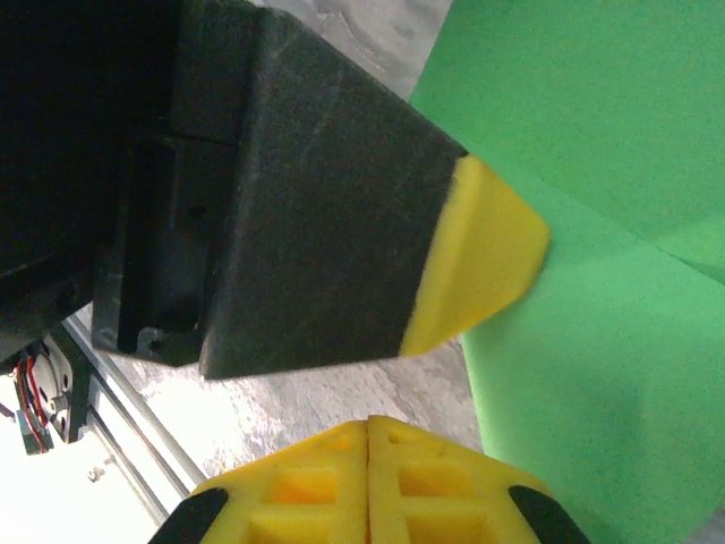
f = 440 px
Looking at this photo, what's the depth of the surface at <502, 489>? In centimetres, please. Number only.
Answer: 6.2
Looking at this photo, what's the depth of the surface at <554, 307>? In centimetres, please. Number only.
Answer: 9.9
Looking at this photo, what's the depth of the surface at <534, 407>? In centimetres, please. Number only.
Answer: 10.5
Looking at this photo, what's the depth of the surface at <597, 65>? In centimetres, please. Number only.
Answer: 8.8
Looking at this photo, what's the depth of the surface at <425, 204>? In centimetres, please. Number only.
Answer: 6.7
Looking at this photo, what's the depth of the surface at <152, 261>? In centimetres, please. Number only.
Answer: 7.6
From this vantage point, how far off is the surface at <62, 427>? In centimetres, please. Number only.
Answer: 29.6
